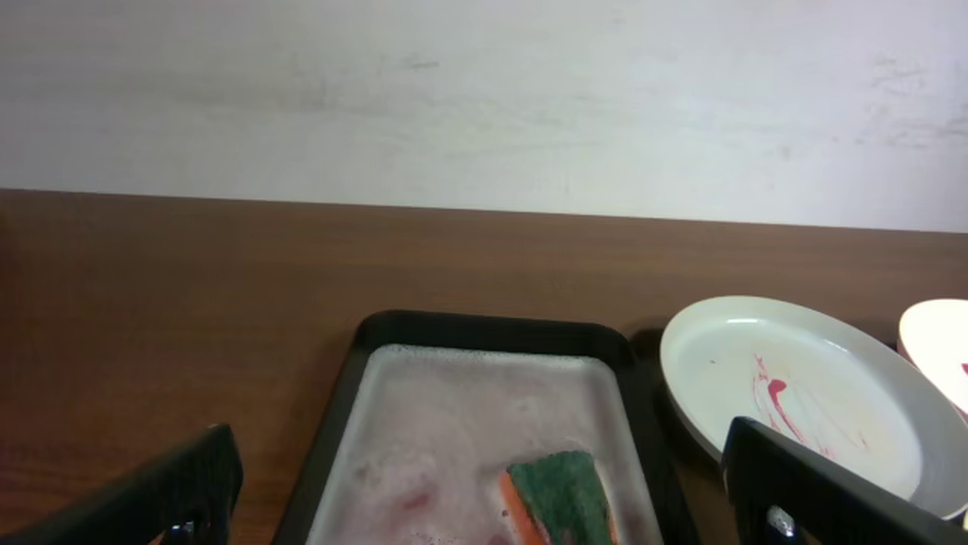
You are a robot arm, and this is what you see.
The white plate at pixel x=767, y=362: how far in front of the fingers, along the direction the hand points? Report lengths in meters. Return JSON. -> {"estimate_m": 0.233}
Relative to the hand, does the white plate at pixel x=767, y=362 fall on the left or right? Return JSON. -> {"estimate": "right"}
